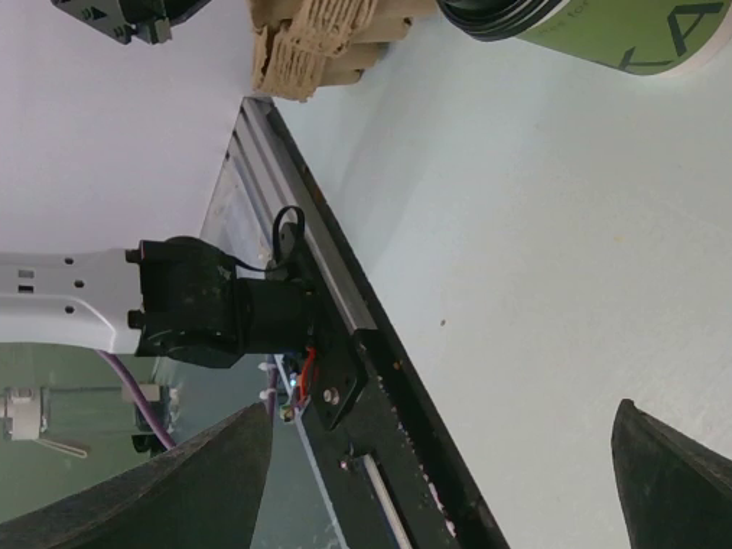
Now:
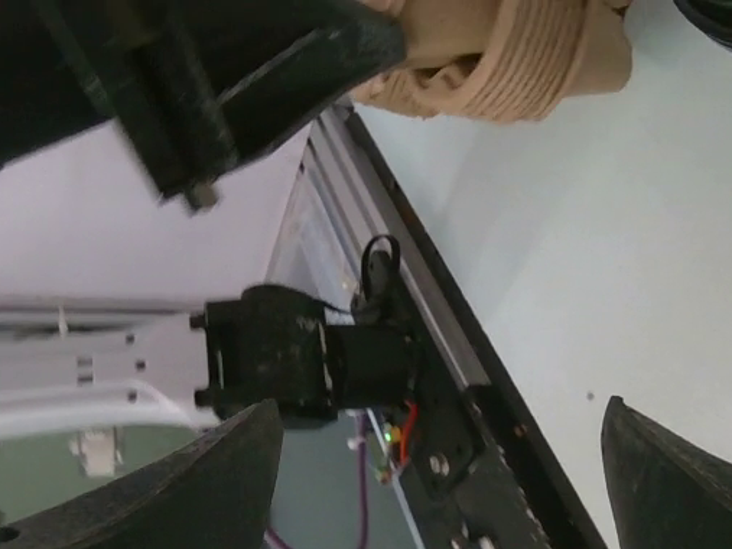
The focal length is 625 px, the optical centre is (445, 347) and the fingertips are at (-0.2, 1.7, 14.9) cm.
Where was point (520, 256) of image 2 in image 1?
[396, 218]
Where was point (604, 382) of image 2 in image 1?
[450, 309]
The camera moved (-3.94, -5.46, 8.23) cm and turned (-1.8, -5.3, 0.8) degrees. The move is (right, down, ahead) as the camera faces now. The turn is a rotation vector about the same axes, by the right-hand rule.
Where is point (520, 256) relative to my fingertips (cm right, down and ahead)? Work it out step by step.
Same point in image 1: (396, 218)
Lens distortion: small
Corrected for the turn = (396, 218) rotated by (1.8, 5.3, -0.8) degrees = (452, 198)
Parallax in x = 452 - 520 = -68 px
Pixels from centre = 452 - 445 = 7 px
Depth = (focal length * move right - pixels from centre * move ahead) / parallax = (625 * (-3.94) - 7 * 8.23) / (-68) = (-2462.5 - 57.61) / (-68) = -2520.11 / (-68) = 37.1 cm
Right of the camera = (x - centre x) * depth / focal length = (520 - 445) * 37.1 / 625 = 4.5 cm
Down from the camera = (y - centre y) * depth / focal length = (256 - 347) * 37.1 / 625 = -5.4 cm
From the fingertips = (right, down, depth) - fingertips = (4.5, -5.4, 37.1) - (-0.2, 1.7, 14.9) = (4.7, -7.1, 22.2) cm
Between the fingers? no
